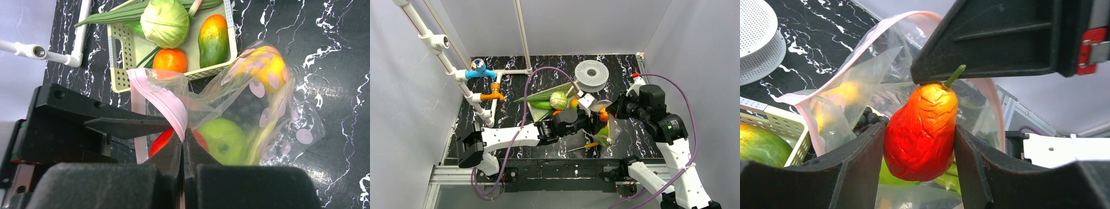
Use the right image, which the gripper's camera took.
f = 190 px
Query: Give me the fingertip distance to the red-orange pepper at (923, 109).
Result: around 0.032 m
